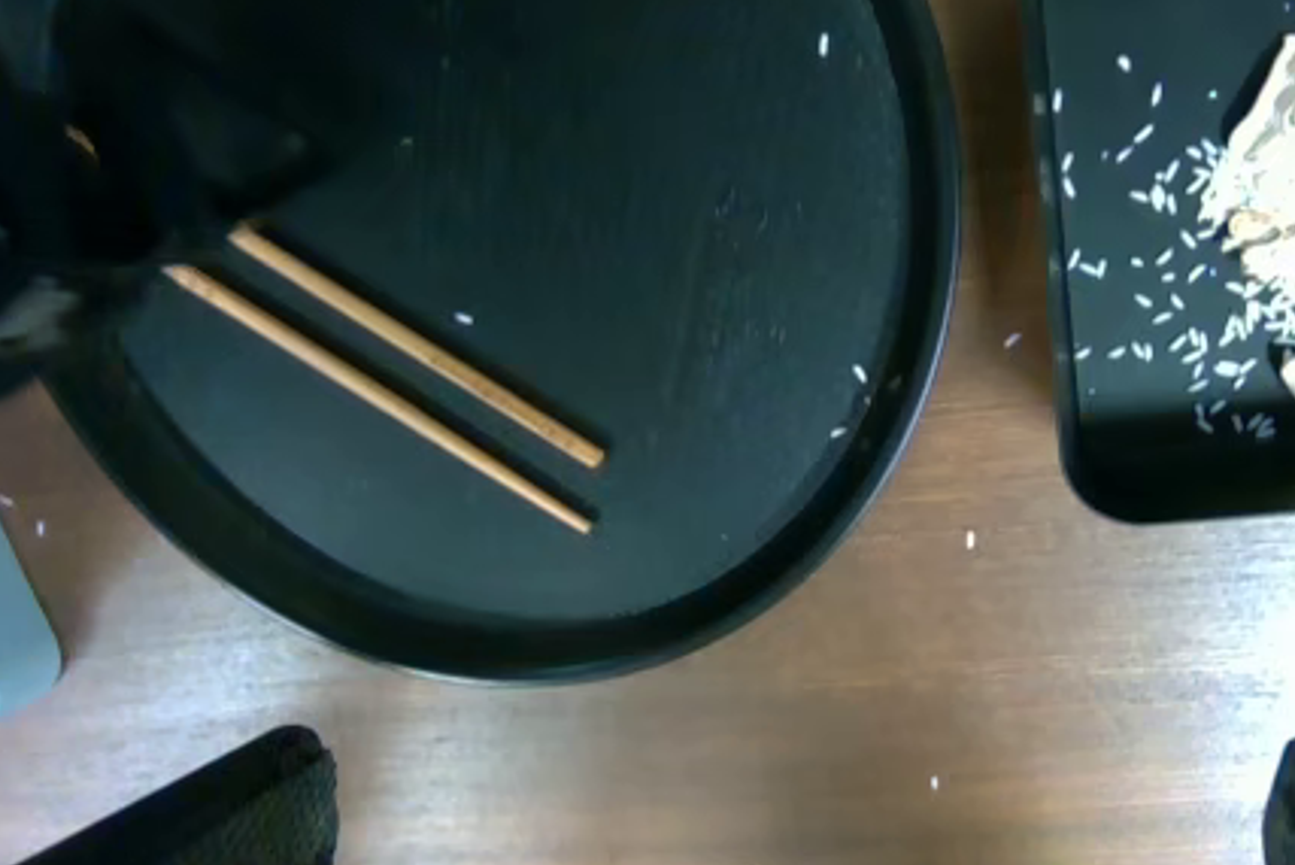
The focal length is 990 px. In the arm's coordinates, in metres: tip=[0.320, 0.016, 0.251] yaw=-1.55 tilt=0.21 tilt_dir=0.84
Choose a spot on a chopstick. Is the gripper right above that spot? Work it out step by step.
Chopstick: at (444, 435)
Going straight down, the gripper lands at: (915, 323)
Gap right in the picture ≈ -0.180 m
Gap up in the picture ≈ -0.052 m
Picture right, in the arm's axes = (cos(yaw), sin(yaw)) = (cos(-1.55), sin(-1.55)) = (0.021, -1.000)
Picture up, in the arm's axes = (-sin(yaw), cos(yaw)) = (1.000, 0.021)
Move = gap right × picture right + gap up × picture up = -0.180 × (0.021, -1.000) + (-0.052) × (1.000, 0.021) = (-0.056, 0.179) m
New position = tip + move = (0.320, 0.016) + (-0.056, 0.179) = (0.264, 0.195) m
Distance to move = √((-0.056)² + 0.179²) = 0.188 m
Lined up (within 0.02 m)? 0.188 ≥ 0.02, so no
